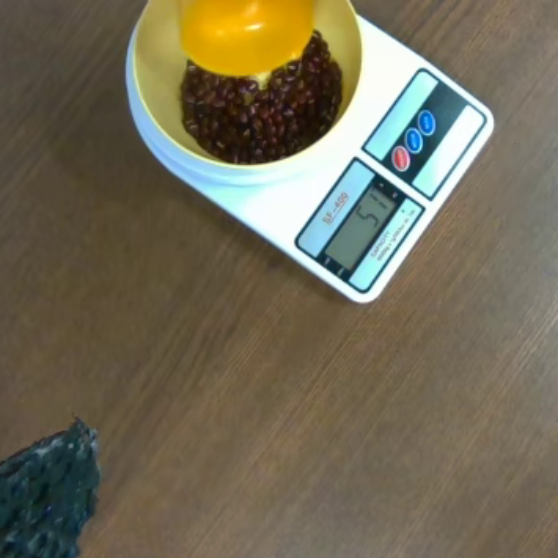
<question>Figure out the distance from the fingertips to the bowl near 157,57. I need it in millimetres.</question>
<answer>The gap is 265 millimetres.</answer>
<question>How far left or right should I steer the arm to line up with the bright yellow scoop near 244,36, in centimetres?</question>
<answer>It comes to 4.1 centimetres to the left.</answer>
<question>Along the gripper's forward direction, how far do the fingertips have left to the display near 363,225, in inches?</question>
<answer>That'd be 9.1 inches.</answer>
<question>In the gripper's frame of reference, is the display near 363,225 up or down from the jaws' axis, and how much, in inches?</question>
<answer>Move the gripper 1.4 inches down.</answer>
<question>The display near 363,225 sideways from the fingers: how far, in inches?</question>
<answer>Approximately 0.5 inches to the right.</answer>
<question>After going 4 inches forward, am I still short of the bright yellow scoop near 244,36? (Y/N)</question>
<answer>Y.</answer>
